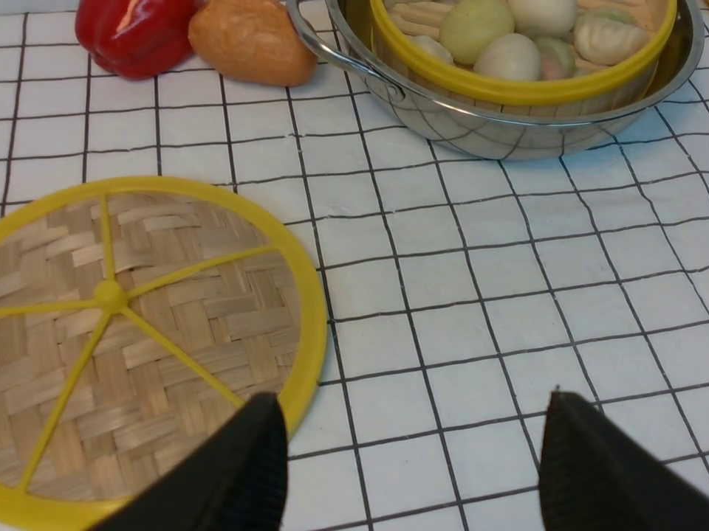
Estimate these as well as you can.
> What depth would a depth sensor at the camera report for the lid at [111, 340]?
Looks like 0.350 m.
> What's the camera depth reading for pixel [699, 343]?
Roughly 0.399 m from the viewpoint.
> Let me know the depth of pixel [133, 439].
Depth: 0.329 m.
> Could you check if pixel [504, 235] is closer to the camera than 0.3 m?
No
